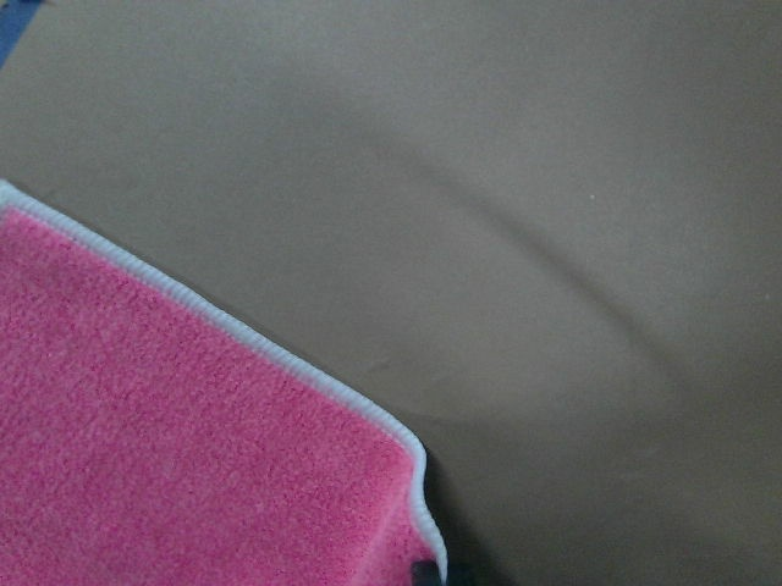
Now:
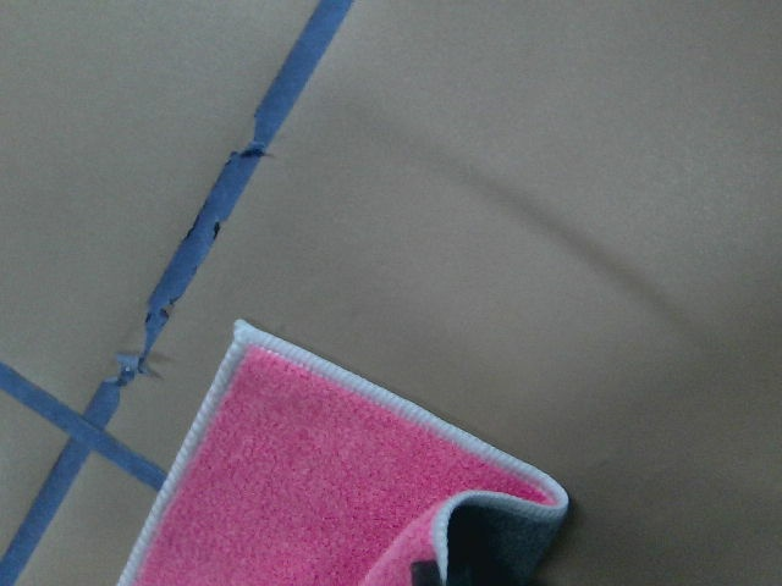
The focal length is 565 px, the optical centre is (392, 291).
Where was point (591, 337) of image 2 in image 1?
[372, 227]
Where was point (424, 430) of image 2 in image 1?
[193, 314]
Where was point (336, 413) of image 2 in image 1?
[99, 289]
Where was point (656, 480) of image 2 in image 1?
[431, 385]
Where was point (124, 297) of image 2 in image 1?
out of view
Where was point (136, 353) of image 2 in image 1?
out of view
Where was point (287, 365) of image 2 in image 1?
[48, 232]
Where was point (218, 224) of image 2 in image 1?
out of view
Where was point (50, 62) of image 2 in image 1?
out of view
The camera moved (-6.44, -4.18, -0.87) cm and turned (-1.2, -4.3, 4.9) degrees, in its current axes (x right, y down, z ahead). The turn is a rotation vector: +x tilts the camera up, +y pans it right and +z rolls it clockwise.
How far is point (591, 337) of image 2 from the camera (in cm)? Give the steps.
Same point in image 1: (372, 227)
Lens distortion: small
With the camera's turn undone = (372, 227) rotated by (1.2, 4.3, -4.9) degrees = (408, 215)
Shift in x = 408 - 591 = -183 px
Pixels from centre = 408 - 392 = 16 px
Depth = (focal length * move right - pixels from centre * move ahead) / shift = (565 * (-6.44) - 16 * (-0.87)) / (-183) = (-3638.6 - (-13.92)) / (-183) = -3624.68 / (-183) = 19.8 cm
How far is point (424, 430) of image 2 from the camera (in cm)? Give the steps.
Same point in image 1: (193, 314)
Lens distortion: small
With the camera's turn undone = (193, 314) rotated by (1.2, 4.3, -4.9) degrees = (242, 316)
Shift in x = 242 - 424 = -182 px
Pixels from centre = 242 - 392 = -150 px
Depth = (focal length * move right - pixels from centre * move ahead) / shift = (565 * (-6.44) - (-150) * (-0.87)) / (-182) = (-3638.6 - 130.5) / (-182) = -3769.1 / (-182) = 20.7 cm
